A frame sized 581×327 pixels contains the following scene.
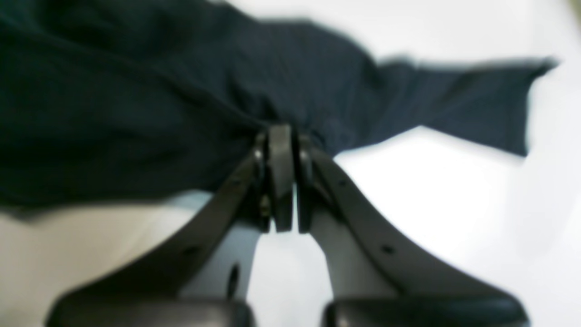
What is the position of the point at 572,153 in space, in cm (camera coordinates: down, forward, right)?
(-1.0, 25.2, 29.1)

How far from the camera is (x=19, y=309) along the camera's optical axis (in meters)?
0.141

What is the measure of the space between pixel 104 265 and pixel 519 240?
0.329 metres

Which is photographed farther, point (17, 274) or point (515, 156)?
point (515, 156)

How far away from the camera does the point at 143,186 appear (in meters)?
0.147

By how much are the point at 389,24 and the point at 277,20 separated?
0.104 metres

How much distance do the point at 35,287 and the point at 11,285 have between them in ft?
0.042

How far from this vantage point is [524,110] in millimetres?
242

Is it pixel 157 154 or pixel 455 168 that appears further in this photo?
pixel 455 168

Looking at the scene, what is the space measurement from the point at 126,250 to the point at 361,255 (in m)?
0.159

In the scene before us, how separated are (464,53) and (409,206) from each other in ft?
0.526

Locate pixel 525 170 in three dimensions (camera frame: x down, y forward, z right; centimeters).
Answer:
(0.7, 23.5, 22.4)

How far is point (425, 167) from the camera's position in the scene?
0.212 m

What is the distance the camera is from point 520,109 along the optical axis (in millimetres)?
239

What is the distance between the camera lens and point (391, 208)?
0.654ft

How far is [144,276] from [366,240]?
0.160 feet

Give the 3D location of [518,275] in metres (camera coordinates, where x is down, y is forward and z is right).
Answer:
(0.098, 0.216, 0.200)

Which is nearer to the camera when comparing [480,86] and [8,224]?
[8,224]

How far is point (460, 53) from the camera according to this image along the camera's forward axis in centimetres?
23.6

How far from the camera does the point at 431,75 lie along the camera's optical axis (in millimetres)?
212

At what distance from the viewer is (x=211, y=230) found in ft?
0.207
